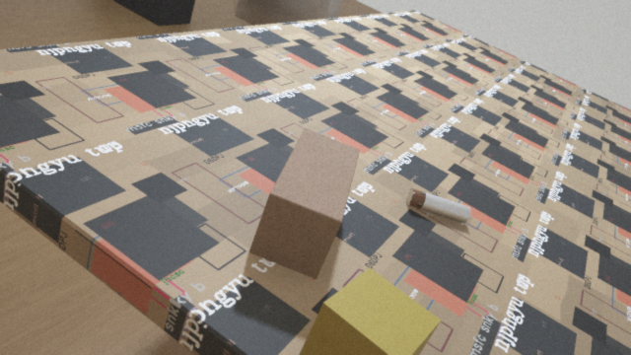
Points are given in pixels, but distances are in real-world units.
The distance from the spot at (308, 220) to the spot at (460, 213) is 23.0 centimeters.
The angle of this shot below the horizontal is 28°.
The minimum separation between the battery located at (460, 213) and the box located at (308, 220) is 7.8 centimeters.
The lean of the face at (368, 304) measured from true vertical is 90°.
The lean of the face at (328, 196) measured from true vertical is 90°.
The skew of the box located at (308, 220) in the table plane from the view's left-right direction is 79°.
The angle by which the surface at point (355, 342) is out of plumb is 0°.
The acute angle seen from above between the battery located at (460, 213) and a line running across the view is 3°.
